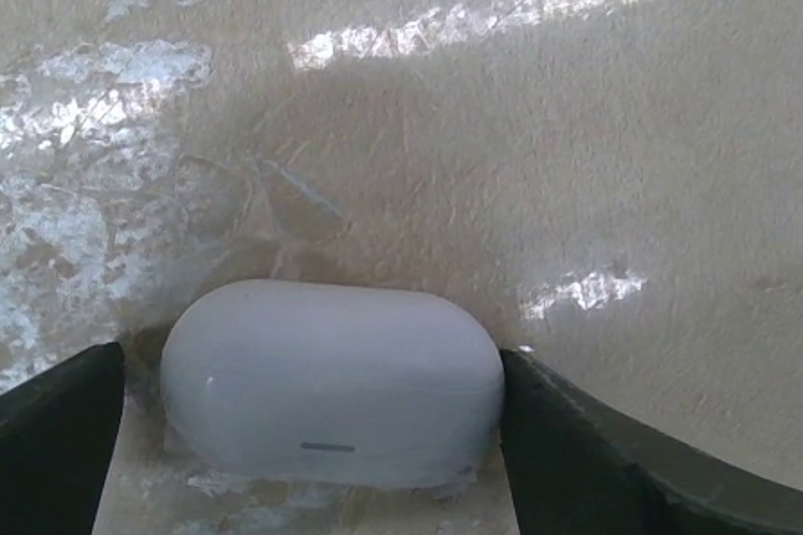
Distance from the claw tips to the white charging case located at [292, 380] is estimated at 0.02 m.
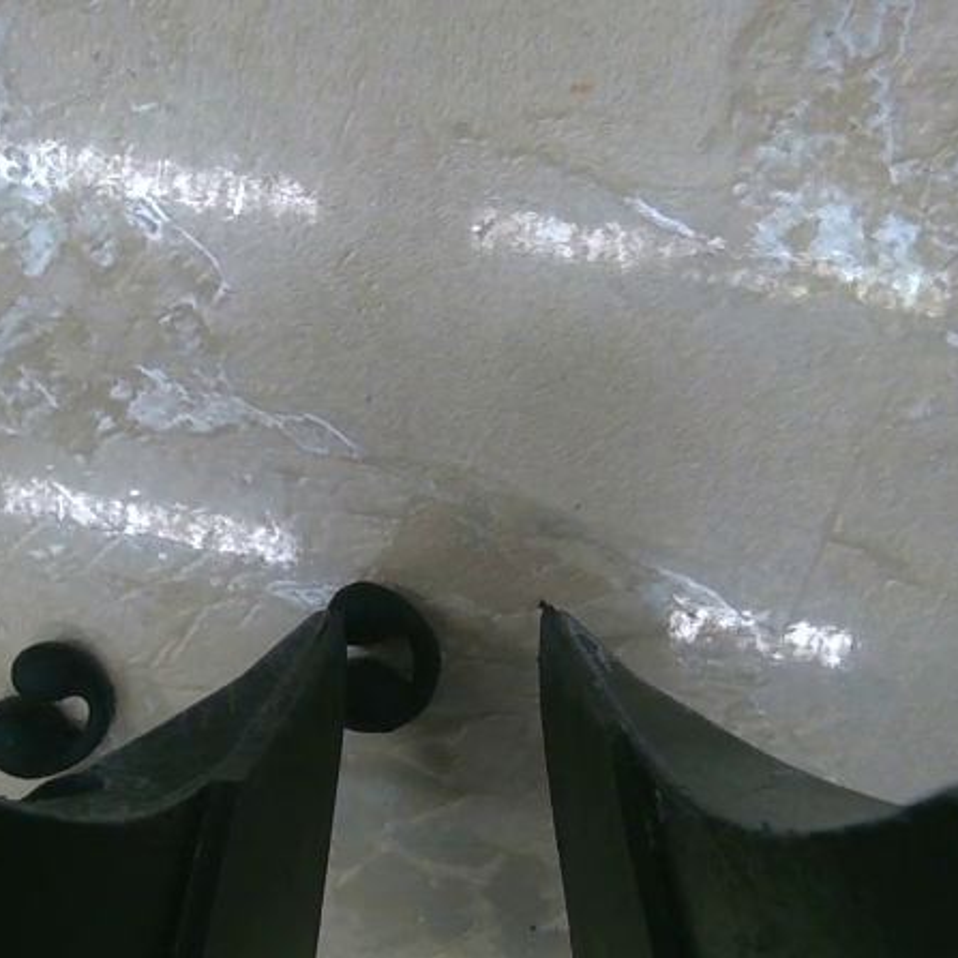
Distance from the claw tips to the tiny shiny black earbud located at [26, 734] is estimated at 0.09 m.
